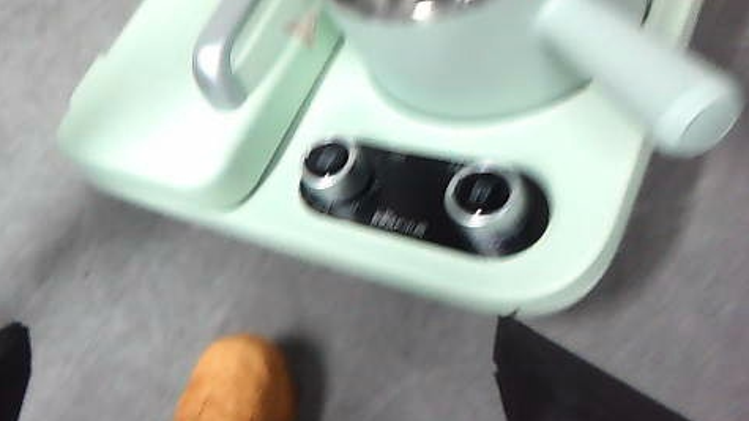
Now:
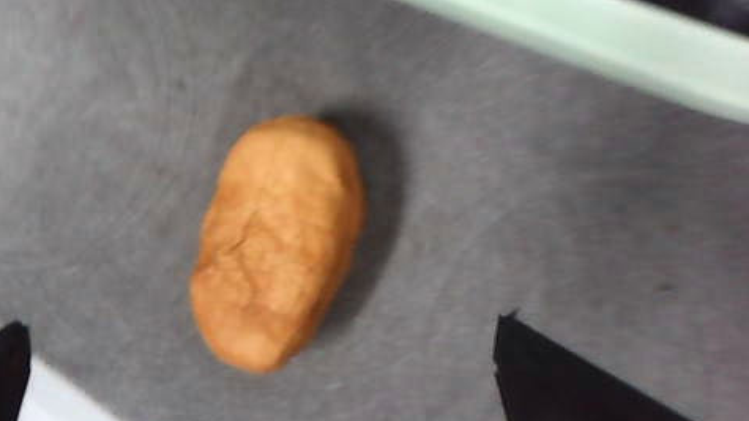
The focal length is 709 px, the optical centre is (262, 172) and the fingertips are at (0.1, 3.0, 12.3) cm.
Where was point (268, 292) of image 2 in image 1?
out of view
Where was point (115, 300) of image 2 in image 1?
out of view
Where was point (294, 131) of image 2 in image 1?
[239, 339]
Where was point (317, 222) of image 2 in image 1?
[249, 396]
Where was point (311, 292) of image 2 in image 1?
out of view
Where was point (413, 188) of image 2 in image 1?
[329, 392]
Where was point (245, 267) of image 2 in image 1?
out of view
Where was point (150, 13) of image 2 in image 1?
[167, 286]
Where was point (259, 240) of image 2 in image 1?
[211, 410]
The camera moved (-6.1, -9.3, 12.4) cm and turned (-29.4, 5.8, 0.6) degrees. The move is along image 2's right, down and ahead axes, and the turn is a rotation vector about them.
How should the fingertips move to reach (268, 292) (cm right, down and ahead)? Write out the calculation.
In image 1: out of view, so can't triangulate
Depth ≈ 24.1 cm
Right of the camera = (x − centre x) × depth / focal length = (268 − 262) × 24.1 / 709 = 0.2 cm
Down from the camera = (y − centre y) × depth / focal length = (292 − 172) × 24.1 / 709 = 4.1 cm
From the fingertips = (right, down, depth) − fingertips = (0.2, 4.1, 24.1) − (0.1, 3.0, 12.3) = (0.1, 1.1, 11.8) cm
Between the fingers? no
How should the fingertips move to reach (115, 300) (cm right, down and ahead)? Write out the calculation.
In image 1: out of view, so can't triangulate
Depth ≈ 31.7 cm
Right of the camera = (x − centre x) × depth / focal length = (115 − 262) × 31.7 / 709 = -6.6 cm
Down from the camera = (y − centre y) × depth / focal length = (300 − 172) × 31.7 / 709 = 5.7 cm
From the fingertips = (right, down, depth) − fingertips = (-6.6, 5.7, 31.7) − (0.1, 3.0, 12.3) = (-6.7, 2.7, 19.4) cm
Between the fingers? no
